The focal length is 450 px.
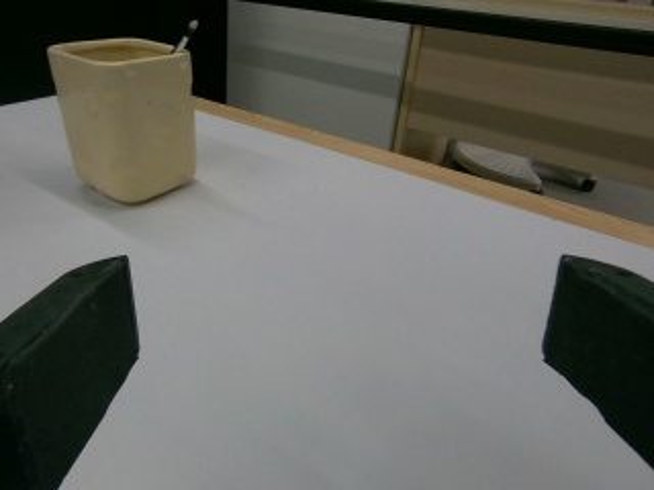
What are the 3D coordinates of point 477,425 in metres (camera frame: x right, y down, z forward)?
(0.068, 0.082, 0.205)

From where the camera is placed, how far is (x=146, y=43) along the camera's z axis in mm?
353

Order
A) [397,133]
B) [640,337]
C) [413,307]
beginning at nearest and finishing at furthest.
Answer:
1. [640,337]
2. [413,307]
3. [397,133]

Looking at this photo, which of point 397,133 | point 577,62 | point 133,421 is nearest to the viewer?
point 133,421

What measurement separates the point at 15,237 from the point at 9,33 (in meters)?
0.678

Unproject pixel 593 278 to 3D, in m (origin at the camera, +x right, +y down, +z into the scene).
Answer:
(0.048, 0.006, 0.083)

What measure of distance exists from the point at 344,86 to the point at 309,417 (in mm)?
1507

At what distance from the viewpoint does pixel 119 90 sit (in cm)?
29.3

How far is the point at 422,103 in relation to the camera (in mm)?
1479

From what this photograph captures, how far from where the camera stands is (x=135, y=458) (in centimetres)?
17.5

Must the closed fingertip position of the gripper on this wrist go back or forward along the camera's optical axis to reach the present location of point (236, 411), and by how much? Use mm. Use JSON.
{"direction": "forward", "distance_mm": 86}

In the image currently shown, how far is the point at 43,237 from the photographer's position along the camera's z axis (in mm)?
298

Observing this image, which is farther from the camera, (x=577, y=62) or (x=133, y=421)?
(x=577, y=62)

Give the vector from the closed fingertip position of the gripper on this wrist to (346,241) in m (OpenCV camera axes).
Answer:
(0.012, -0.009, 0.216)

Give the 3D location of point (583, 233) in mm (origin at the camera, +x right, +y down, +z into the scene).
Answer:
(207, -9, 370)

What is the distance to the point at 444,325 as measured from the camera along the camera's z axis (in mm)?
261

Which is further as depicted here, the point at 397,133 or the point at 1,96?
the point at 397,133

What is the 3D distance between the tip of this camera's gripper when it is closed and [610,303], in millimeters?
57

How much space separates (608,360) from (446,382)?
153 millimetres

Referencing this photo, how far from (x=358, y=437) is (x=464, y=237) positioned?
0.201m

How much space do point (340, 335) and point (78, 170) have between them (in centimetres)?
26.3

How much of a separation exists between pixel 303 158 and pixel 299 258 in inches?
7.14

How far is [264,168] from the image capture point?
426 mm

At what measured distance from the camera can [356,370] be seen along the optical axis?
0.741ft

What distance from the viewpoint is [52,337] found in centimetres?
6.2

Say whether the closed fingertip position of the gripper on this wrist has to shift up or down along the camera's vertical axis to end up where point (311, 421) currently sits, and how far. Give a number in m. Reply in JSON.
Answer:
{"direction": "down", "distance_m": 0.073}

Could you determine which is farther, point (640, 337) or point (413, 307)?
point (413, 307)
